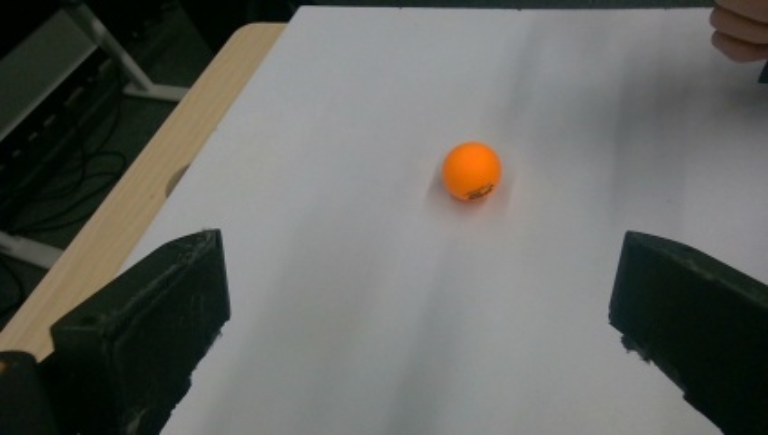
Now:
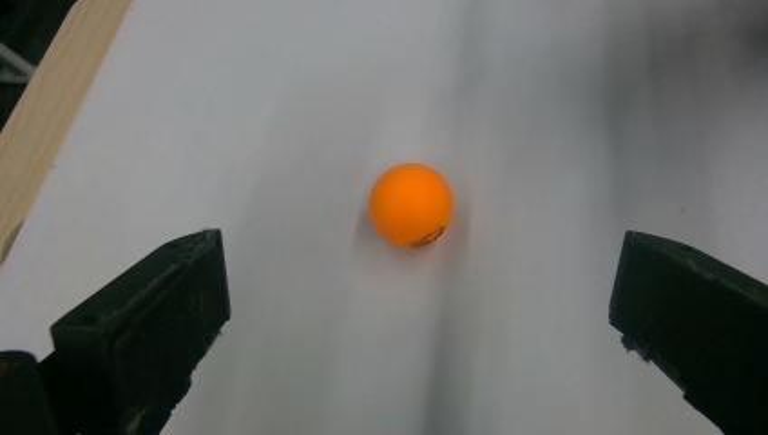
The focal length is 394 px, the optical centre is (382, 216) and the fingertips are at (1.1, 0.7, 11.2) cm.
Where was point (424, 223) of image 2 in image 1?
[479, 180]
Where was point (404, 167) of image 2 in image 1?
[469, 144]
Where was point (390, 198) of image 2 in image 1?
[457, 162]
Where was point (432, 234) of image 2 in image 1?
[483, 188]
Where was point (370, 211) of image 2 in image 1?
[442, 171]
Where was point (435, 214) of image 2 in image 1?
[487, 175]
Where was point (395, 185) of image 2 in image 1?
[462, 154]
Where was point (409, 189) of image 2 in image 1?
[470, 157]
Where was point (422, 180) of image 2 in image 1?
[481, 152]
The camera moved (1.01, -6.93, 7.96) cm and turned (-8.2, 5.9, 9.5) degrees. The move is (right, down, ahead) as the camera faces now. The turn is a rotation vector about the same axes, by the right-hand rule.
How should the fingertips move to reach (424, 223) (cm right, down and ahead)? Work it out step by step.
Match in image 1: (479, 180)
Lens distortion: small
With the camera's turn undone = (479, 180) rotated by (8.2, -5.9, -9.5) degrees = (427, 111)
Parallax in y = 111 - 223 = -112 px
Pixels from centre = 111 - 216 = -105 px
Depth = (focal length * move down - pixels from centre * move ahead) / parallax = (394 * (-6.93) - (-105) * 7.96) / (-112) = (-2730.42 - (-835.8)) / (-112) = -1894.62 / (-112) = 16.9 cm
Right of the camera = (x - centre x) * depth / focal length = (424 - 382) * 16.9 / 394 = 1.8 cm
Down from the camera = (y - centre y) * depth / focal length = (223 - 216) * 16.9 / 394 = 0.3 cm
Offset = (right, down, depth) - fingertips = (1.8, 0.3, 16.9) - (1.1, 0.7, 11.2) = (0.7, -0.4, 5.7) cm
If I closed now, would that point be between the fingertips? no
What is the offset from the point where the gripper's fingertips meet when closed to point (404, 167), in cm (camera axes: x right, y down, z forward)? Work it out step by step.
Match in image 1: (469, 144)
Lens distortion: small
With the camera's turn undone = (469, 144) rotated by (8.2, -5.9, -9.5) degrees = (412, 75)
Parallax in y = 75 - 167 = -92 px
Pixels from centre = 75 - 216 = -141 px
Depth = (focal length * move down - pixels from centre * move ahead) / parallax = (394 * (-6.93) - (-141) * 7.96) / (-92) = (-2730.42 - (-1122.36)) / (-92) = -1608.06 / (-92) = 17.5 cm
Right of the camera = (x - centre x) * depth / focal length = (404 - 382) * 17.5 / 394 = 1.0 cm
Down from the camera = (y - centre y) * depth / focal length = (167 - 216) * 17.5 / 394 = -2.2 cm
Offset = (right, down, depth) - fingertips = (1.0, -2.2, 17.5) - (1.1, 0.7, 11.2) = (-0.1, -2.9, 6.3) cm
If I closed now, would that point be between the fingertips? no
